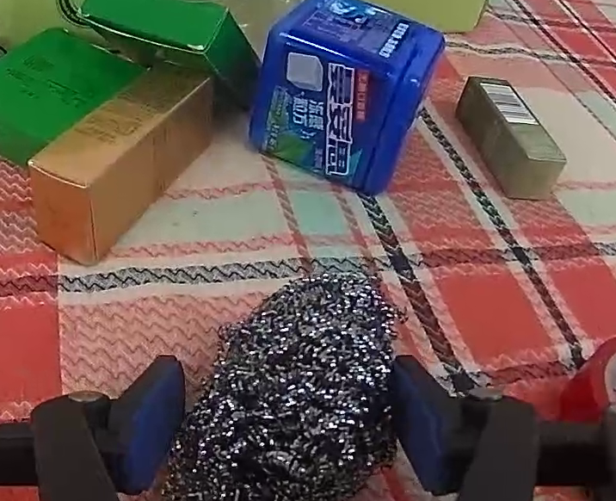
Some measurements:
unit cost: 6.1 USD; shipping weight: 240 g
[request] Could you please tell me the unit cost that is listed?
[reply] 6.1 USD
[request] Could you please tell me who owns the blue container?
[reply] I'm afraid the photo can't tell me who owns it.
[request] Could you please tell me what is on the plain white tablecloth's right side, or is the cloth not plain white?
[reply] The cloth is plaid, not plain white.
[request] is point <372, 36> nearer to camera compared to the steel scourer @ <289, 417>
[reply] no
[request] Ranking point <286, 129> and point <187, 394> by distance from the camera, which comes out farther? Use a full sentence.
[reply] Of point <286, 129> and point <187, 394>, the more remote from the camera is point <286, 129>.
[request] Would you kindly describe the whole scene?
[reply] A gripper with two dark jaws is positioned around a shiny metallic scouring pad on a plaid tablecloth. Behind it are several small boxes in green, orange-brown and grey, along with a blue container with printed labels. A red object is partly visible at the right edge.
